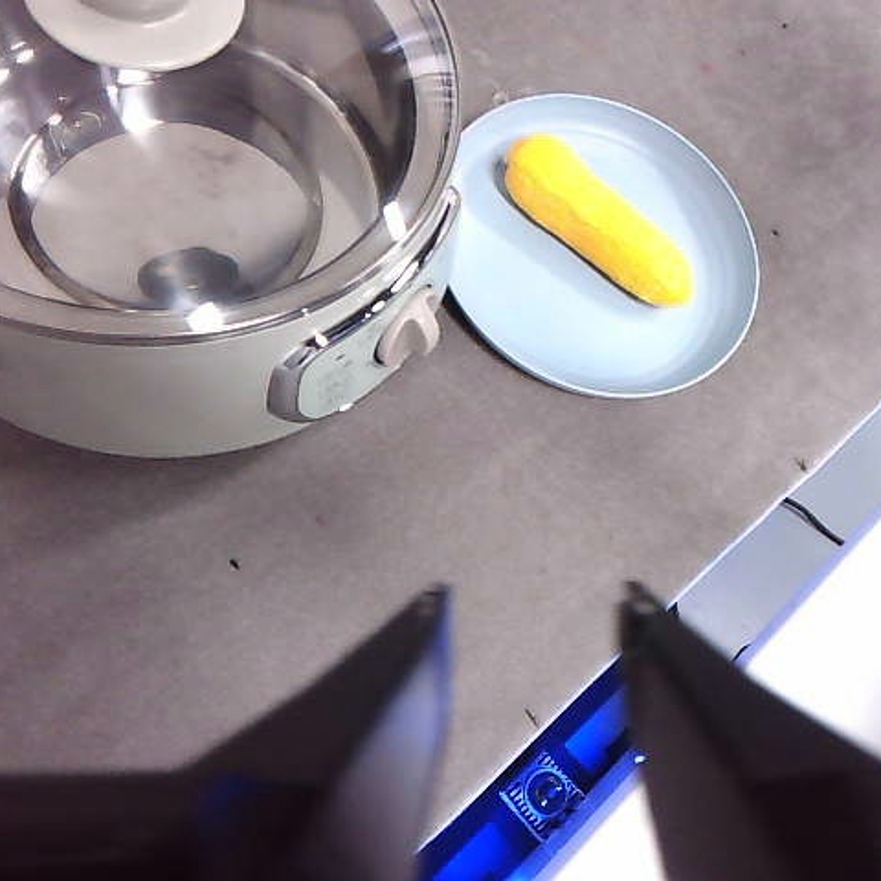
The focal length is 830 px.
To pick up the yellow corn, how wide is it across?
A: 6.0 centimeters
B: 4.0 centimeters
B: 4.0 centimeters

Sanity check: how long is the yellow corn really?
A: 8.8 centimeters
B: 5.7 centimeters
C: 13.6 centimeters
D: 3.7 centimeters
C: 13.6 centimeters

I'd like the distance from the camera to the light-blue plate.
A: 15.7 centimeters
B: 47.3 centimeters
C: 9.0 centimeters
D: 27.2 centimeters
B: 47.3 centimeters

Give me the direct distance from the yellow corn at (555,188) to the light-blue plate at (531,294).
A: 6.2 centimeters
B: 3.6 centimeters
A: 6.2 centimeters

